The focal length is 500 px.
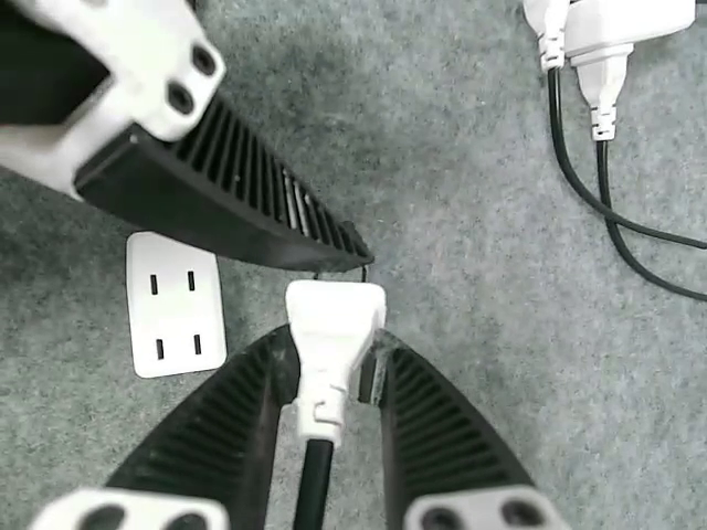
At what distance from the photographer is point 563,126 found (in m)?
0.24

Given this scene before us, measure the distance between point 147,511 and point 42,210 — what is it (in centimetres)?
15.3

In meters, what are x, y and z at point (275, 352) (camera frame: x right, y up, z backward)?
(-0.017, -0.022, -0.120)

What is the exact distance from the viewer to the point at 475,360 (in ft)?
0.75

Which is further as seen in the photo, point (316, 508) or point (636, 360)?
point (636, 360)

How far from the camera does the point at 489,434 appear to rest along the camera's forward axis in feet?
0.30

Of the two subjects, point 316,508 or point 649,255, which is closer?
point 316,508

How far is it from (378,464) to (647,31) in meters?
0.22

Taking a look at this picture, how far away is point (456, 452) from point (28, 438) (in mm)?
171

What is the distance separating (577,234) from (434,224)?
7.3 centimetres

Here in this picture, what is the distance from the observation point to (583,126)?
0.24m

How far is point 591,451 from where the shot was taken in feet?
0.80

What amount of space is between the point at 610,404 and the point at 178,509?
233 mm

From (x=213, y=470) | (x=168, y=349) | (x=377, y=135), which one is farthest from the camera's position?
(x=377, y=135)

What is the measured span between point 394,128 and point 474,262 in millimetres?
70

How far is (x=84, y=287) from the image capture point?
19.0cm

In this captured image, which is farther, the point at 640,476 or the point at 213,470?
the point at 640,476

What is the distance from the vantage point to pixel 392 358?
12.0 centimetres

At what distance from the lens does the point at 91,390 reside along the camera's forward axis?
7.50 inches

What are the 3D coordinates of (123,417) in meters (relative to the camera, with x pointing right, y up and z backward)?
(-0.086, -0.061, -0.193)

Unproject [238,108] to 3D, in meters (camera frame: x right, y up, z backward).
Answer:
(-0.045, 0.062, -0.204)

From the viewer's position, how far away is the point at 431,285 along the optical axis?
22.3cm

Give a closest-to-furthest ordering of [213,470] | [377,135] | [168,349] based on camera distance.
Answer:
[213,470] < [168,349] < [377,135]
